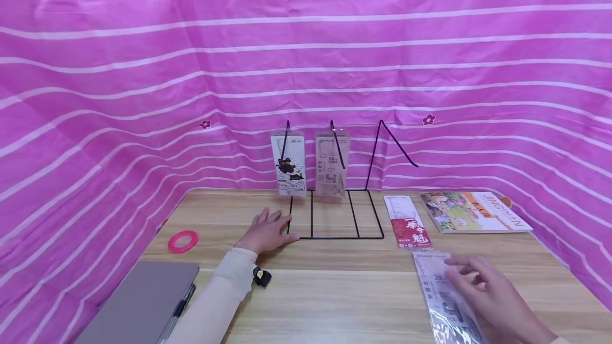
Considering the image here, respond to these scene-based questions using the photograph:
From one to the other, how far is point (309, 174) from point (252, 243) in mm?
287

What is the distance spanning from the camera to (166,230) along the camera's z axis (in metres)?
0.59

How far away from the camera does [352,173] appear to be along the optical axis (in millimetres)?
714

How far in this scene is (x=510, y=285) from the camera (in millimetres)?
369

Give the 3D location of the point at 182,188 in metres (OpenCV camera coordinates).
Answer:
(-0.406, 0.057, 0.710)

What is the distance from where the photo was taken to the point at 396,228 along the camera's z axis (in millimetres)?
609

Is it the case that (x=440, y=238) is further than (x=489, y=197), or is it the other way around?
(x=489, y=197)

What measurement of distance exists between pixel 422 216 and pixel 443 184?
0.615 feet

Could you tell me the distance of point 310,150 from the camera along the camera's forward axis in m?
0.64

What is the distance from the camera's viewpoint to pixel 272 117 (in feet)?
1.85

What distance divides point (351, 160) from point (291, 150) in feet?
0.70

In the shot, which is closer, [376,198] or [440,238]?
[440,238]

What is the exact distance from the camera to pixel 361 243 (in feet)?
1.88

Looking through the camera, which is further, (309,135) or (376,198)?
(376,198)

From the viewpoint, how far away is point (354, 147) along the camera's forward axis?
669mm

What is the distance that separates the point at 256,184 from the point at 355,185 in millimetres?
326

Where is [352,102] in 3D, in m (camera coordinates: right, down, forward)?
(0.107, -0.192, 0.553)

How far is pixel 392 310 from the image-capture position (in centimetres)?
43.1

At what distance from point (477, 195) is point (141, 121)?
0.94 meters

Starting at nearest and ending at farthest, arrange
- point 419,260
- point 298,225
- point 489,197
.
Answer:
point 419,260
point 298,225
point 489,197

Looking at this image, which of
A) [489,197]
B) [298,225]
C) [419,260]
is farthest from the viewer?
[489,197]

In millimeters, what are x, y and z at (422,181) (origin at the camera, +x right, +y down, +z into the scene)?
(375, 37, 736)

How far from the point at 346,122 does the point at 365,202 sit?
287 millimetres
